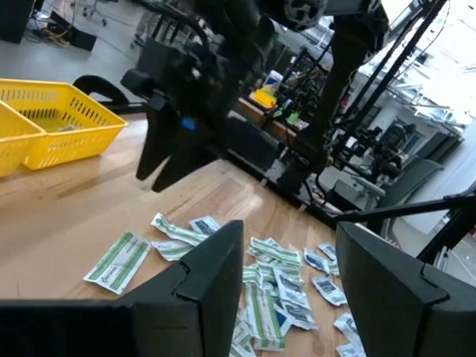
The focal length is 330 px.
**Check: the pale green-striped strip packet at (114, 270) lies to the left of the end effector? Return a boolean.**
true

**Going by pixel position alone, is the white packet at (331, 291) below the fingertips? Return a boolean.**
true

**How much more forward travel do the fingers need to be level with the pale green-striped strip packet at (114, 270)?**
163 mm

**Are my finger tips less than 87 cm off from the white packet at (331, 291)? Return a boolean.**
true

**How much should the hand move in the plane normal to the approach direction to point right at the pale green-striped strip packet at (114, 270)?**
149 mm left / 127 mm down

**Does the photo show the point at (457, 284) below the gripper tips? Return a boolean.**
true

